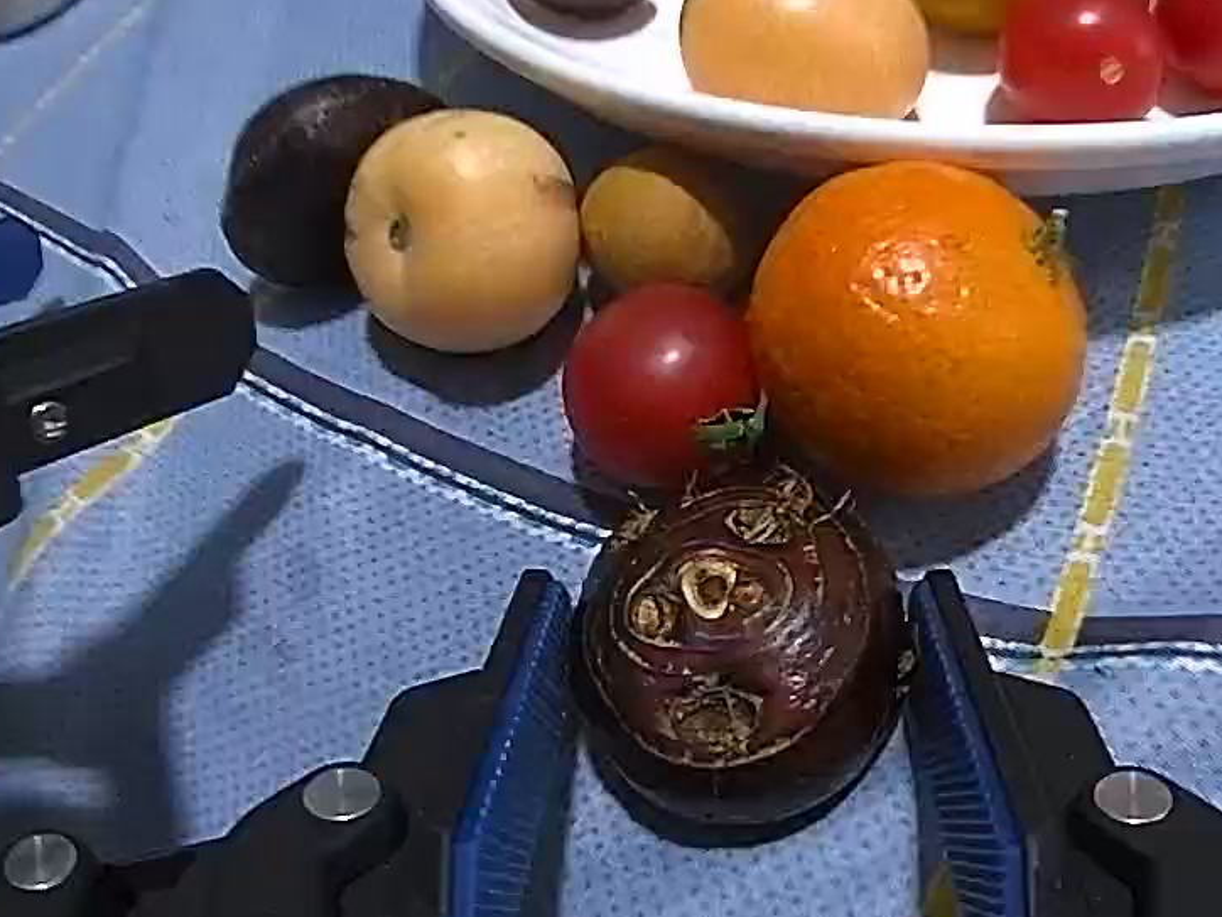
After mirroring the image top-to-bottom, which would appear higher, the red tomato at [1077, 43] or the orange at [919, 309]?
the orange
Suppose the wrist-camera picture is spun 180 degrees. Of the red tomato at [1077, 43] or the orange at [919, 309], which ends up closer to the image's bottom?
the red tomato
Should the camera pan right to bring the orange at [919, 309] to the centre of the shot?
yes
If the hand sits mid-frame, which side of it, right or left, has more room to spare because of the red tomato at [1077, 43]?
left
